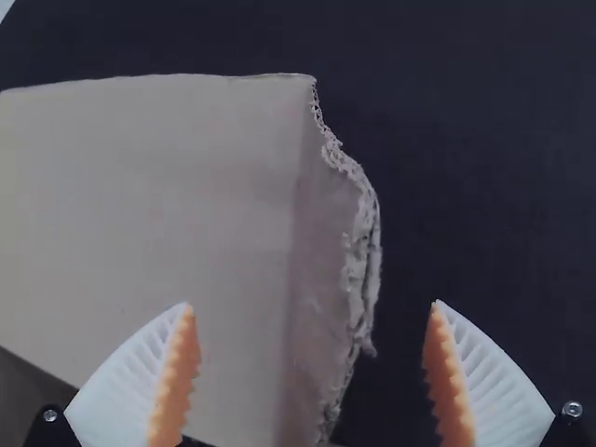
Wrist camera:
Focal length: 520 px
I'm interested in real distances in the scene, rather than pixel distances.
How far is the point at 459,142 away from the point at 58,296?
22.4 centimeters
What is the depth value of the point at 58,296?
19.5 centimeters
What's the distance from my viewpoint to the point at 515,106?
27.3 centimeters
